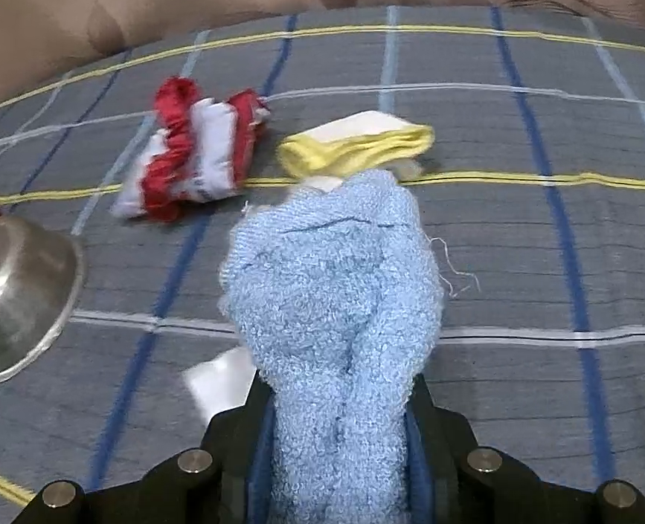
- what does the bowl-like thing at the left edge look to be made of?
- Shiny metal
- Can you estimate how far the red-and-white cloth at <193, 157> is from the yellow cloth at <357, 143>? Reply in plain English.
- From the yellow cloth at <357, 143> to the red-and-white cloth at <193, 157> it is 10.3 centimetres.
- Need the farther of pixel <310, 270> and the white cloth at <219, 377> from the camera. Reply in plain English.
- Comparing the white cloth at <219, 377> and pixel <310, 270>, the more distant object is the white cloth at <219, 377>.
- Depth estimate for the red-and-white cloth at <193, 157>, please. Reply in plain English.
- From the viewpoint of this photo, the red-and-white cloth at <193, 157> is 27.1 centimetres away.
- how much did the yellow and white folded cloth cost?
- I can't tell its price from a photo.
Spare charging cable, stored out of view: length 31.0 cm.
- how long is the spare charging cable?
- 31.0 cm
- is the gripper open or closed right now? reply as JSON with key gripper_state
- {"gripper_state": "closed"}
